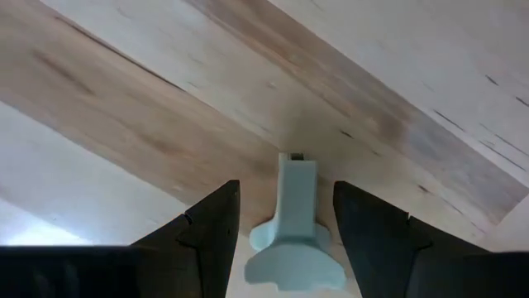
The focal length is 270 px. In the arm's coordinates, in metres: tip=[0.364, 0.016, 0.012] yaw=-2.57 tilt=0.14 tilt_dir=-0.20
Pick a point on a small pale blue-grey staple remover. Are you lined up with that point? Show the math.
Small pale blue-grey staple remover: at (288, 223)
Where the gripper would land: (291, 198)
Error right in the image: about -0.001 m
Error up in the image: about -0.005 m
Image right, in the arm's axes = (cos(yaw), sin(yaw)) = (cos(-2.57), sin(-2.57)) = (-0.841, -0.541)
Image up, in the arm's axes = (-sin(yaw), cos(yaw)) = (0.541, -0.841)
Move = error right * image right + error up * image up = -0.001 * (-0.841, -0.541) + (-0.005) * (0.541, -0.841) = (-0.002, 0.005) m
Goal = tip + move = (0.364, 0.016) + (-0.002, 0.005) = (0.362, 0.021) m
Distance to move = sqrt((-0.002)^2 + 0.005^2) = 0.005 m
Lined up (within 0.02 m)? 0.005 < 0.02, so yes
